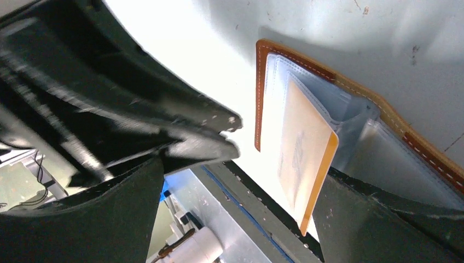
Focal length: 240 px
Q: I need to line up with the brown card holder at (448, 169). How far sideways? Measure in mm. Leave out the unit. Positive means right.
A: 93
